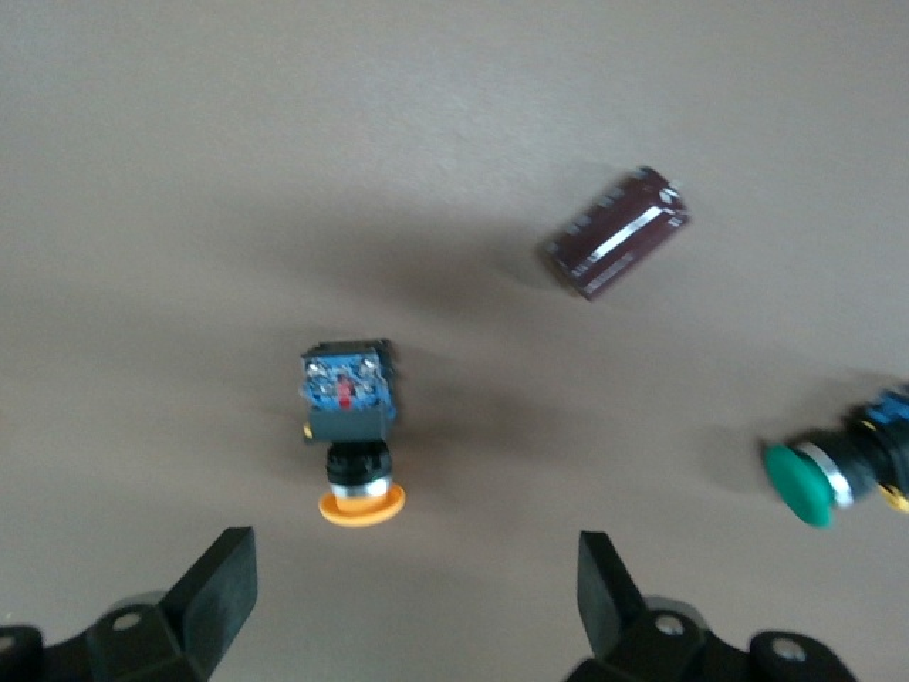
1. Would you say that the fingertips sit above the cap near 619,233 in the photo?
No.
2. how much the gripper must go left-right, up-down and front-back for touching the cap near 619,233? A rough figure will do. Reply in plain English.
3 inches right, 4 inches up and 2 inches forward in the gripper frame.
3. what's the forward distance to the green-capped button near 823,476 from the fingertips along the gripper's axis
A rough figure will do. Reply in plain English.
3 inches ahead.
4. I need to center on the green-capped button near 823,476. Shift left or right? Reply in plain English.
right
